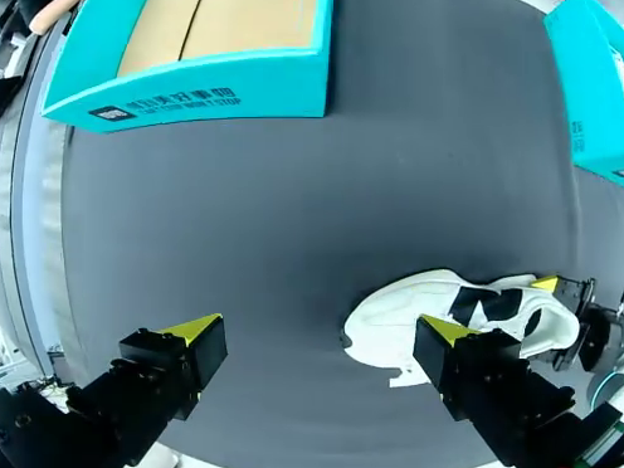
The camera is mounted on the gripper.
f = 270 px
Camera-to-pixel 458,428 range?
It's about 32.1 cm away.
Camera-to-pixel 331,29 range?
It's about 27.1 cm away.
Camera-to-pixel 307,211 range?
It's about 30.2 cm away.
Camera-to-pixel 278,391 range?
It's about 33.4 cm away.
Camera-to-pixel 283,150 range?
It's about 29.7 cm away.
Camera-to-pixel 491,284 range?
It's about 28.4 cm away.
